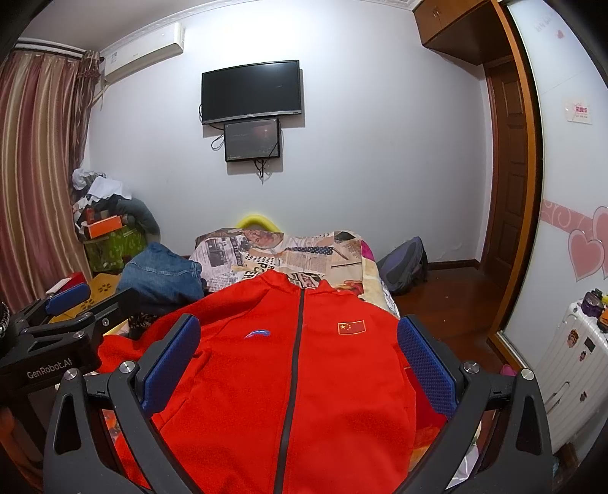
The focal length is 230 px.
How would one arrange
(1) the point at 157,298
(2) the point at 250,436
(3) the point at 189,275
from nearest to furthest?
(2) the point at 250,436, (1) the point at 157,298, (3) the point at 189,275

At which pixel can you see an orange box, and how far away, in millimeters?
(103,224), 1259 millimeters

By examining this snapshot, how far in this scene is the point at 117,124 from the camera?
4.679ft

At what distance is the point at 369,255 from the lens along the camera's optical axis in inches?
40.49

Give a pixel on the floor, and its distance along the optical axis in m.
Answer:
(446,301), 1.444 m

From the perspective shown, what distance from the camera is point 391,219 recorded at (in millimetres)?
1767

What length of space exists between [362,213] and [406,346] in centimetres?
175.3

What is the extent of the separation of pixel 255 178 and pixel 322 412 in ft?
5.34

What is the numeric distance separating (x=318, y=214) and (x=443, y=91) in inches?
62.22

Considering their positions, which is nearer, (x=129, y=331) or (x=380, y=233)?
(x=129, y=331)

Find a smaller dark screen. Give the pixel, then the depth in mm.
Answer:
(251, 140), 1483 mm

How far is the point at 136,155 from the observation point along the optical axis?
61.03 inches

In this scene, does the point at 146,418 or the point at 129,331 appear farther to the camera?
the point at 129,331

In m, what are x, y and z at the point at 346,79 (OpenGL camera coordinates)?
(0.371, 1.284, -1.368)

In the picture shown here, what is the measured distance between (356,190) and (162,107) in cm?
173.4

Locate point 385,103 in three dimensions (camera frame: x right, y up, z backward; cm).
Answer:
(67.9, 113.1, -142.6)

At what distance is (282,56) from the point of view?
129.9 centimetres

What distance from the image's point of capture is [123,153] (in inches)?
60.23

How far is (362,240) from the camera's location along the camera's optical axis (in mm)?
1060

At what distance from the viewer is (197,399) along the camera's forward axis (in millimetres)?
303

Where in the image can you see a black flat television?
(251, 91)

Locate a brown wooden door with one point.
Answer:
(509, 159)

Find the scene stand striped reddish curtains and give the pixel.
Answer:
(34,159)
